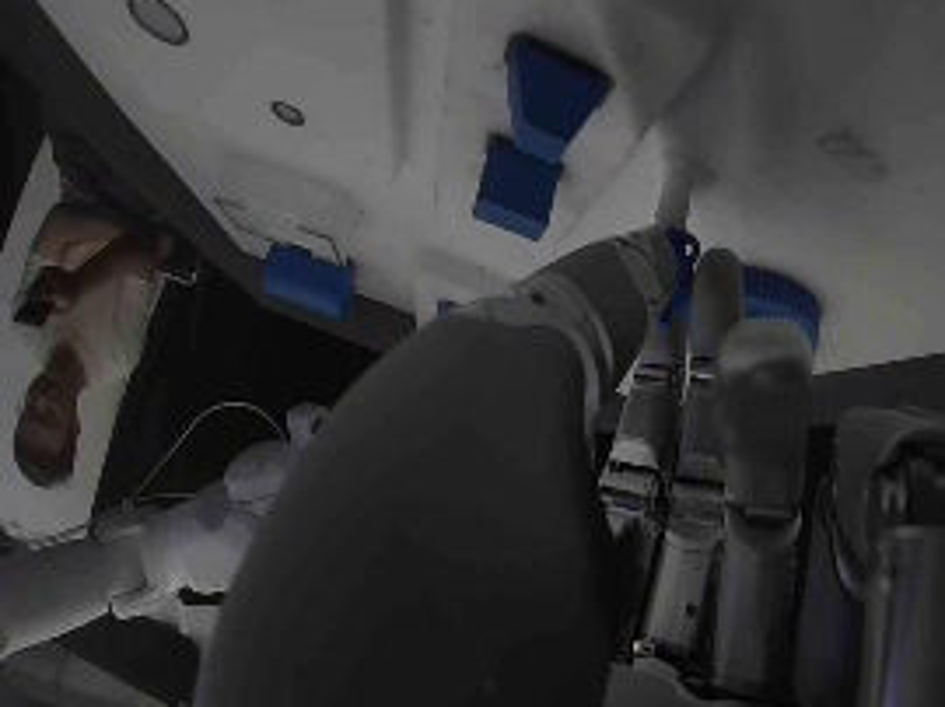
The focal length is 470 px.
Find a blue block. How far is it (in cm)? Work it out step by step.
Location: (551, 96)
Endpoints: (518, 149), (566, 52)
Size in the image = √((566 - 518)² + (149 - 52)²) = 108 px
Physical size ≈ 2.1 cm
Distance from the camera = focal length · physical size / size in the image = 470 · 2.1 / 108 = 9.1 cm
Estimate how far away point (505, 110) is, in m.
0.12
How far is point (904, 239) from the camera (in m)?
0.12
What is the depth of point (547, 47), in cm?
9.3
